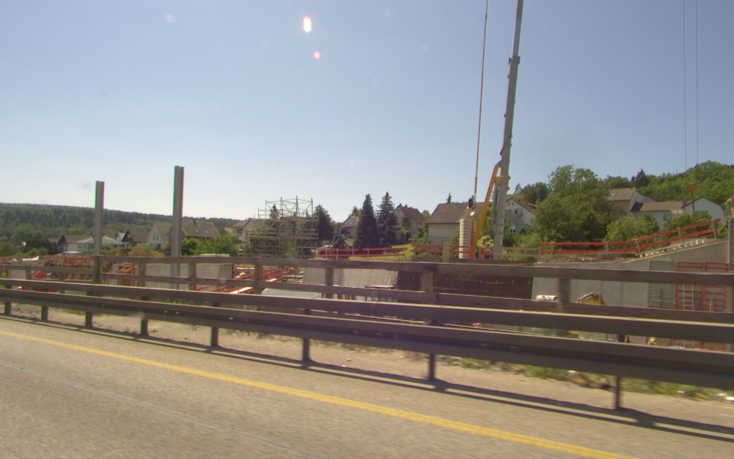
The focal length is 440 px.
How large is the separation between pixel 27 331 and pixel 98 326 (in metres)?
1.24

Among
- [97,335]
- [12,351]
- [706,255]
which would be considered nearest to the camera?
[12,351]

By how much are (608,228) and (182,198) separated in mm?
56188

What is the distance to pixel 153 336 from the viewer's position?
26.9 ft

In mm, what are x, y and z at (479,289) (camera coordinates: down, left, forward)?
(4192, -8216, 32273)

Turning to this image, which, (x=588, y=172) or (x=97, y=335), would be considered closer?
(x=97, y=335)

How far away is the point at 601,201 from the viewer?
68678 millimetres

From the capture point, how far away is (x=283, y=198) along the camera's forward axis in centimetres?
5070

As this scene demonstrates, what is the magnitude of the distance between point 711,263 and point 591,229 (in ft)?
147

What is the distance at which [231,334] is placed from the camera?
27.4ft

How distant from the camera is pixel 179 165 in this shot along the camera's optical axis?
1513cm

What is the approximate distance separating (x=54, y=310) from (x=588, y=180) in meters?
81.3

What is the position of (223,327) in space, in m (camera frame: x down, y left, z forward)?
(1.48, 2.25, 6.88)

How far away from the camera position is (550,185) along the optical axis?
80.8 m

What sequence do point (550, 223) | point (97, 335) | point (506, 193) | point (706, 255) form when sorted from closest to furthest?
point (97, 335), point (706, 255), point (506, 193), point (550, 223)

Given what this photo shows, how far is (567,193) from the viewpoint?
7586cm

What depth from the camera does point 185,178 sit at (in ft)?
50.1

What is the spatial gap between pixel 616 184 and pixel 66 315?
82.6 m

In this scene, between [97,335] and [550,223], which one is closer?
[97,335]

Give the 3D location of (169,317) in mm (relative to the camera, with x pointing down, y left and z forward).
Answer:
(1464, 3425, 7570)

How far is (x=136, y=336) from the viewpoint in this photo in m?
8.24

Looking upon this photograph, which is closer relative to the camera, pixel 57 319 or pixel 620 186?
pixel 57 319

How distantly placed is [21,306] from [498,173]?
3765cm
